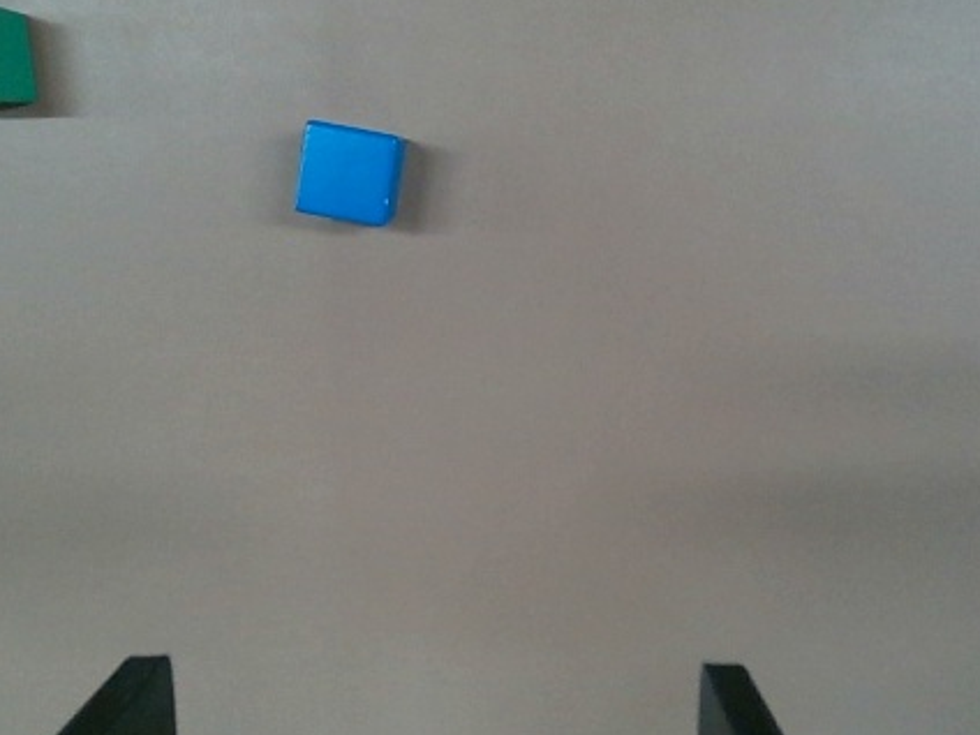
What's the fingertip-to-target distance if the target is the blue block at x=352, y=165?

0.357 meters

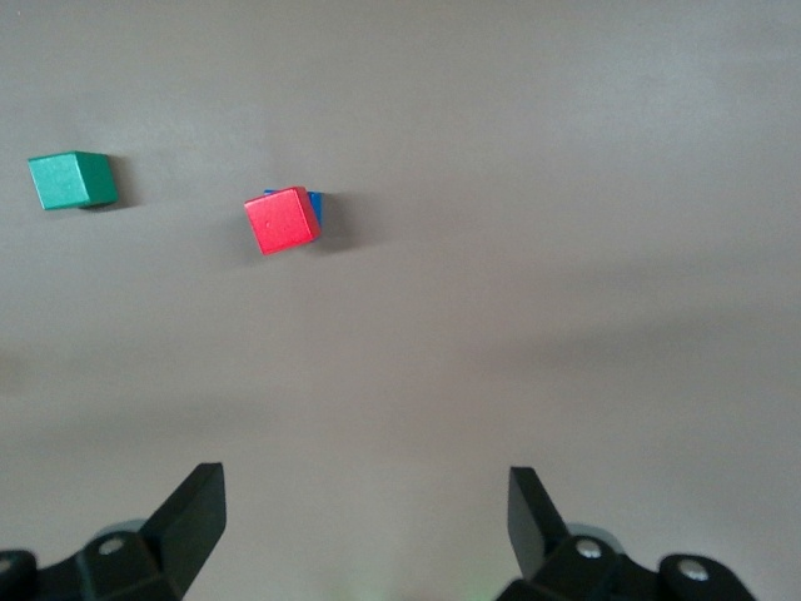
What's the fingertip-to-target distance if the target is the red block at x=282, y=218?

0.312 meters

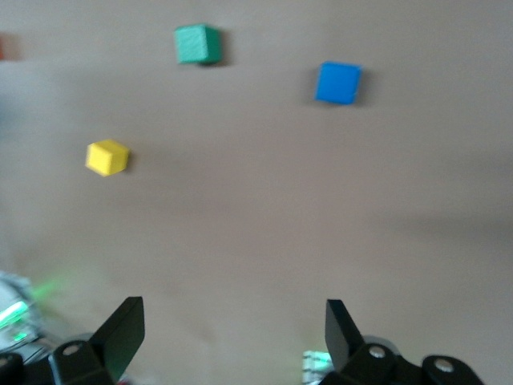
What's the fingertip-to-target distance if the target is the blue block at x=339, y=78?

0.342 meters

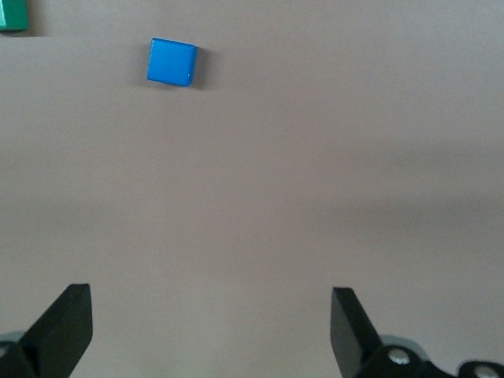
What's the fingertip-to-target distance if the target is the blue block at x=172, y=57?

0.358 meters

